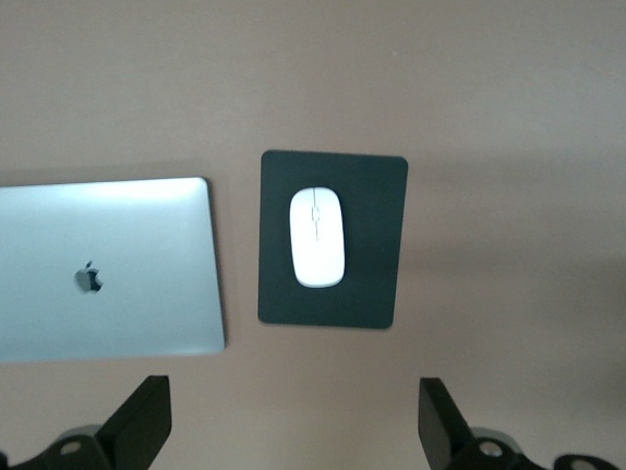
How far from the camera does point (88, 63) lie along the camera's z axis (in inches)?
17.85

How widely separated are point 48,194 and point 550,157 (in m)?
0.567

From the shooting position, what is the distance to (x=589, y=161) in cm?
47.4

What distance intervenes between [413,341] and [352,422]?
0.448 ft

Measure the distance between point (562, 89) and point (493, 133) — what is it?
8.6cm

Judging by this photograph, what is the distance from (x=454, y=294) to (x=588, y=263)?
166mm

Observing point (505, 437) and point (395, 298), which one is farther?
point (505, 437)

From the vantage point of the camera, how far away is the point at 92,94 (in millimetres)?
460

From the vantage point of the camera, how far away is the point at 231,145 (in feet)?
1.546

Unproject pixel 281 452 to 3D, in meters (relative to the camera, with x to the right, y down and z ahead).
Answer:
(-0.041, 0.289, 0.557)

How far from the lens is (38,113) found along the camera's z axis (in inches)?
18.29

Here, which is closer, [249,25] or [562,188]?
[249,25]

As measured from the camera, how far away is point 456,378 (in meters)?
0.533

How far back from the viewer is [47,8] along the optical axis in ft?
1.450

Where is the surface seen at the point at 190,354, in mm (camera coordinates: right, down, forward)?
(-152, 149, 525)

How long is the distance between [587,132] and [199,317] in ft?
1.626

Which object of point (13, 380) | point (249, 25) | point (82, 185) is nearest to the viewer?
point (249, 25)

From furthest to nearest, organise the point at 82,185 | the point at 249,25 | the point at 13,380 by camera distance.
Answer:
1. the point at 13,380
2. the point at 82,185
3. the point at 249,25

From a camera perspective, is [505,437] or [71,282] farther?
[505,437]

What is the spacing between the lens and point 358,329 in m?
0.519

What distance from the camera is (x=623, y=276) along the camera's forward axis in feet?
1.651

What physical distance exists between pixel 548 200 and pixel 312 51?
1.036 ft

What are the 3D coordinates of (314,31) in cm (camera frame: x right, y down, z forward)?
(0.2, -21.5, 44.5)
